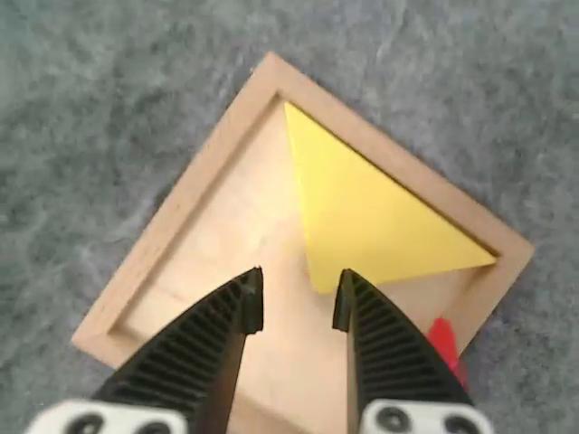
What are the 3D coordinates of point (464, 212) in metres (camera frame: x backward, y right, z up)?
(-0.150, 0.065, 0.000)

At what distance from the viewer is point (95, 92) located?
14.5 cm

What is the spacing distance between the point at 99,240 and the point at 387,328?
0.107 m

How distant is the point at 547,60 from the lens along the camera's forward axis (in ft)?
0.502

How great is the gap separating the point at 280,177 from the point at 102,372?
9.9 centimetres

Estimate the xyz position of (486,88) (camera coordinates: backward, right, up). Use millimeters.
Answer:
(-153, 74, 46)

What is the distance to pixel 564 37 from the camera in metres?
0.153

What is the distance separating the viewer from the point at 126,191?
0.149 m

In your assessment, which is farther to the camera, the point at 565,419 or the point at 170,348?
the point at 565,419

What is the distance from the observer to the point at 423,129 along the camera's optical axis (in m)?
0.153

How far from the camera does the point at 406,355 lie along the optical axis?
0.298 ft

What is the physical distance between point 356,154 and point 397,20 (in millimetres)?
51

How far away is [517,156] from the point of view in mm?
156

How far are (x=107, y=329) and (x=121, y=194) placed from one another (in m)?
0.049

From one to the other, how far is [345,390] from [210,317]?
0.277 feet

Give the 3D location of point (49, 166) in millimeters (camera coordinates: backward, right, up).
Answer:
(-147, -84, 16)

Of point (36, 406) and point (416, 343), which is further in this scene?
point (36, 406)

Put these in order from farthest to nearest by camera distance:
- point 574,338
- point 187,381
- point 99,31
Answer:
point 574,338 → point 99,31 → point 187,381

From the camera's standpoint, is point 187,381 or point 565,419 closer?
point 187,381

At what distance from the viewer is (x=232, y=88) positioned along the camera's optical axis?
14.8cm

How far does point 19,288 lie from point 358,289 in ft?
0.401

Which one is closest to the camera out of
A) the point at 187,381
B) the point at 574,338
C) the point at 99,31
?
the point at 187,381

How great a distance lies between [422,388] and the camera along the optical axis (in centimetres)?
8.1
